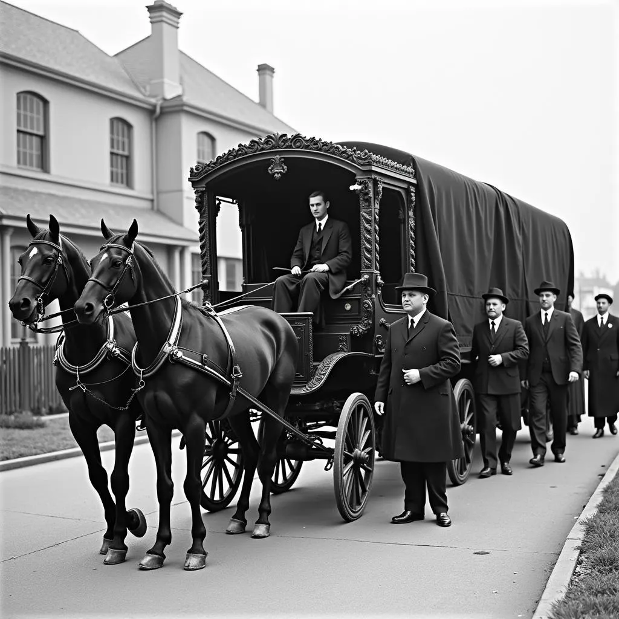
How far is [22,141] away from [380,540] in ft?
50.1

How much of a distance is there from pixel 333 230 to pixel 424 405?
7.02 ft

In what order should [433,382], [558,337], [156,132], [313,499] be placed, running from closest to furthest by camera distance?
1. [433,382]
2. [313,499]
3. [558,337]
4. [156,132]

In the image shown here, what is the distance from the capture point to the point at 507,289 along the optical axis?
11062mm

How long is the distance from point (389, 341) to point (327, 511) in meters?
1.80

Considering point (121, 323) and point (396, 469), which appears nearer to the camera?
point (121, 323)

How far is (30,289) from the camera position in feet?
18.5

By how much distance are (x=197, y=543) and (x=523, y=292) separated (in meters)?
7.20

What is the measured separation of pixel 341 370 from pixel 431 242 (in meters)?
1.64

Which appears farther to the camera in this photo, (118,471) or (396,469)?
(396,469)

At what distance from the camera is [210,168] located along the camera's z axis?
819 centimetres

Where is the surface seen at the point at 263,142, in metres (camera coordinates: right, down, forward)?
(-0.45, -1.61, 7.89)

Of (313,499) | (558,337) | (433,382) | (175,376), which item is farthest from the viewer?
(558,337)

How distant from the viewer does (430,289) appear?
24.1 ft

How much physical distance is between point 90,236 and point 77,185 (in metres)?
1.64

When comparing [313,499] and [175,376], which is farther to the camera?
[313,499]

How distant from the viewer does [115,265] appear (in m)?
5.65

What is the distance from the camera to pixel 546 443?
38.7 feet

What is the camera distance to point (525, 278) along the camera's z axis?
38.6 feet

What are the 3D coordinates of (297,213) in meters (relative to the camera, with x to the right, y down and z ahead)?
(-0.14, -1.13, 9.58)

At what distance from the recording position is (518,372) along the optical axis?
962cm

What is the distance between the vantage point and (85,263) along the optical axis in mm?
6137

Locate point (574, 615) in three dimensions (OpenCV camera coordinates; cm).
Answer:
(141, 162, 435)
